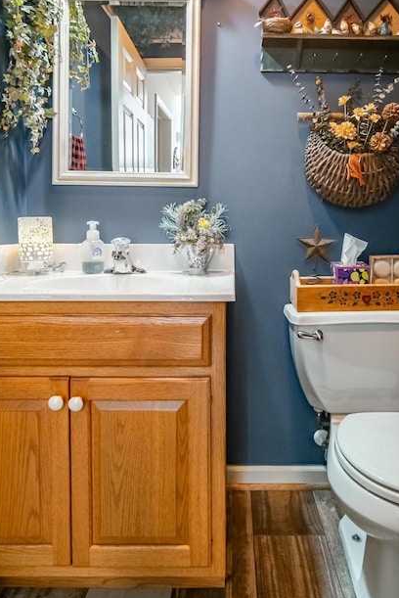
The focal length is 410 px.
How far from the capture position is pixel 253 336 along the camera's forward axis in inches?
64.7

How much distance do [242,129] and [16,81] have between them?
82 centimetres

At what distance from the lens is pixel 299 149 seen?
1504mm

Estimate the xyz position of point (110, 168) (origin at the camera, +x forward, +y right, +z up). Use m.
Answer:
(1.58, -0.34, 0.51)

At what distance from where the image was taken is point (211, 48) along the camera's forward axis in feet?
4.82

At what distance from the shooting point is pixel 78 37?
58.9 inches

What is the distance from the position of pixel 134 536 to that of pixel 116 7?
69.4 inches

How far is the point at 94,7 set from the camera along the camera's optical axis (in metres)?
1.47

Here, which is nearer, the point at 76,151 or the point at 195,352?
the point at 195,352

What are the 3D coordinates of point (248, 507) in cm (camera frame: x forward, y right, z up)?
(164, 19, -75)

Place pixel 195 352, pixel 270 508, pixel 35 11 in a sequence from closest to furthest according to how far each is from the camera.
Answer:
pixel 195 352
pixel 35 11
pixel 270 508

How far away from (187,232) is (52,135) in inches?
26.1

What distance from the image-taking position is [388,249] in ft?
5.06

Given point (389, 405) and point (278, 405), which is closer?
point (389, 405)

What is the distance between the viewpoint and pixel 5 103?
1445 mm

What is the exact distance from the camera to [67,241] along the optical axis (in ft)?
5.40

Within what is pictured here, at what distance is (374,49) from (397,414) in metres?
1.29

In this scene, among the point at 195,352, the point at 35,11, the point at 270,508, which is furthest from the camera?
the point at 270,508

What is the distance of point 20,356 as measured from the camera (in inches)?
46.6

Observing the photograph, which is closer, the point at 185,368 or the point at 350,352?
the point at 185,368

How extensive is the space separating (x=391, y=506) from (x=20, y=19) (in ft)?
5.95

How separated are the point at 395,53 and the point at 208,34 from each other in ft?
2.34

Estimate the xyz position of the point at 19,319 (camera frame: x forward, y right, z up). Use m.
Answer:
(1.17, -0.47, -0.04)
